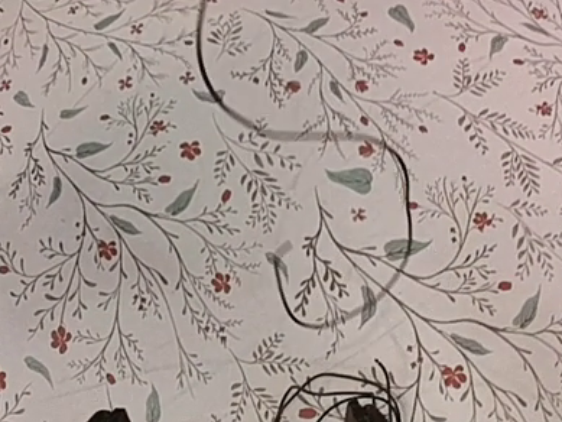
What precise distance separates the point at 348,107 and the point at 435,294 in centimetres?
15.0

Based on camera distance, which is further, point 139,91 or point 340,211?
point 139,91

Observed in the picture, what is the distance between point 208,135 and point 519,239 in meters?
0.24

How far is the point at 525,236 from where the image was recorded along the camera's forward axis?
315mm

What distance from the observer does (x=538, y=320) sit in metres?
0.29

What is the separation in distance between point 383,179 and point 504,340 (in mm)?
138

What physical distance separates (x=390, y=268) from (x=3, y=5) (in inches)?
19.05

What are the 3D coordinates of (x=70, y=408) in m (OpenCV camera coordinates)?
(-0.140, 0.137, 0.297)

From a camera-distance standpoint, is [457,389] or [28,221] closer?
[457,389]

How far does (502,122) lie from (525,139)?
0.88 inches

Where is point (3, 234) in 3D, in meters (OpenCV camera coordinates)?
(-0.220, 0.022, 0.349)

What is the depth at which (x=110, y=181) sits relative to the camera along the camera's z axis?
0.36 metres

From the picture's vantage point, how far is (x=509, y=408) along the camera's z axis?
0.905 feet

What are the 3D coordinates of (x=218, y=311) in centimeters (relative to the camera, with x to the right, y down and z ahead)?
(-4.0, 6.6, 31.6)

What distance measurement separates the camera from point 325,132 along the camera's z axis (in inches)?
14.06

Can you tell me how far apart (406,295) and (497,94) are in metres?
0.18

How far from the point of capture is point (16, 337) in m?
0.32

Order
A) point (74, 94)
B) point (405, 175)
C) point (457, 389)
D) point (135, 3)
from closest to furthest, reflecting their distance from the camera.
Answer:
point (457, 389), point (405, 175), point (74, 94), point (135, 3)

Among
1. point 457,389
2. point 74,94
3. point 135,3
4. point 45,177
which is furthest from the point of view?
point 135,3

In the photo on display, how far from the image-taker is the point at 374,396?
0.879ft

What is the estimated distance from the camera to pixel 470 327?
29.8 centimetres

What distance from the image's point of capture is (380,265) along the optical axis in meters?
0.32

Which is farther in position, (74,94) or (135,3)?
(135,3)
